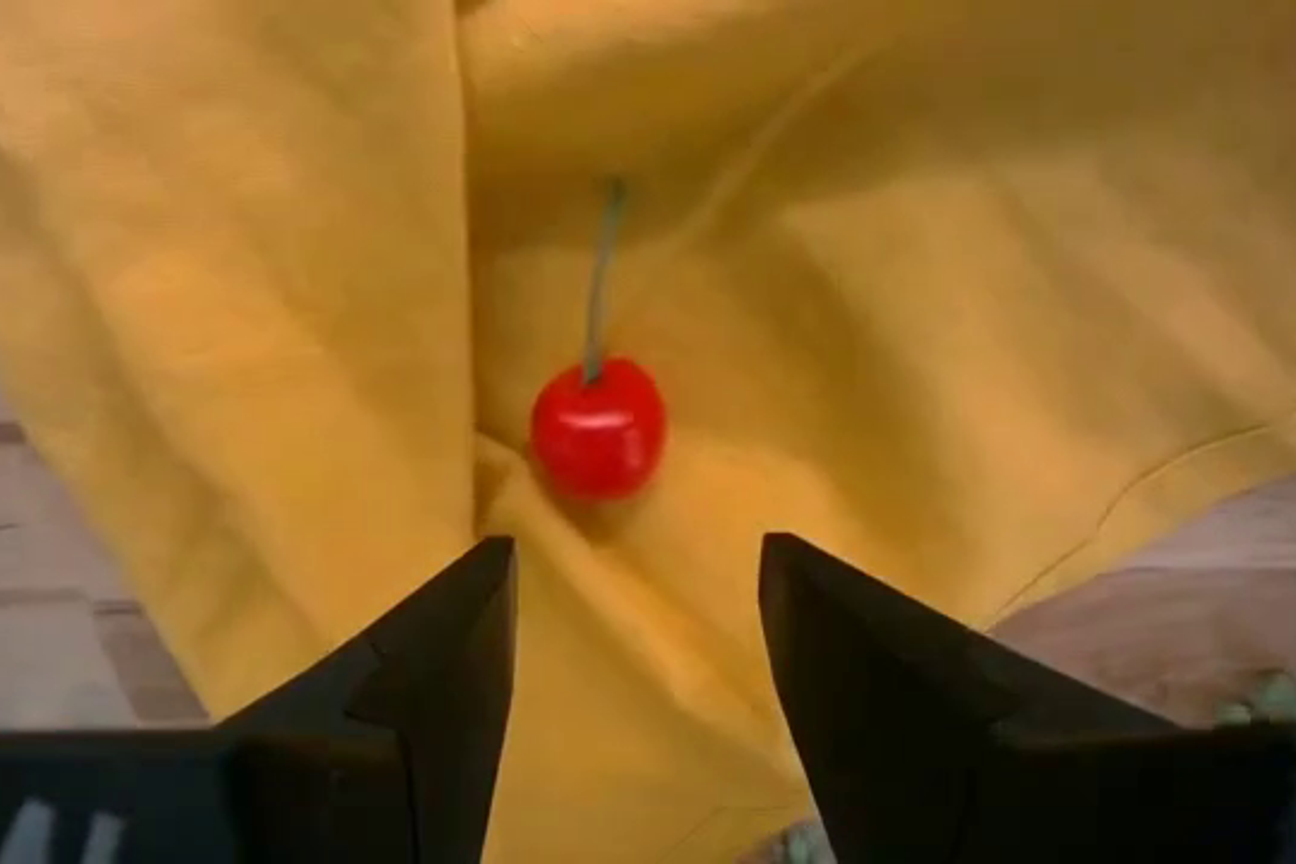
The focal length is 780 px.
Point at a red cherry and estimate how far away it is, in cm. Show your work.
Pixel: (598, 421)
Edges: (531, 428), (663, 428)
Size in pixels = 663 - 531 = 132 px
Actual size: about 2.3 cm
Depth = focal length * actual size / size in pixels = 780 * 2.3 / 132 = 13.6 cm
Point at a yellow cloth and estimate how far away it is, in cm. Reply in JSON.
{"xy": [241, 200], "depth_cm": 11.8}
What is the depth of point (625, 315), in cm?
14.1
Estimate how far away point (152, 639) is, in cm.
19.3
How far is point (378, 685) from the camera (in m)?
0.064
